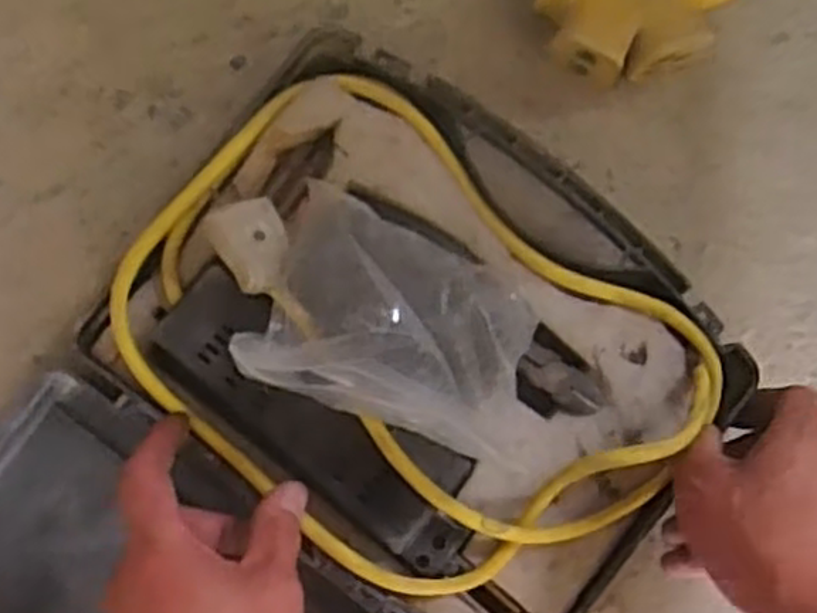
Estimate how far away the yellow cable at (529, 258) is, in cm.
47.8
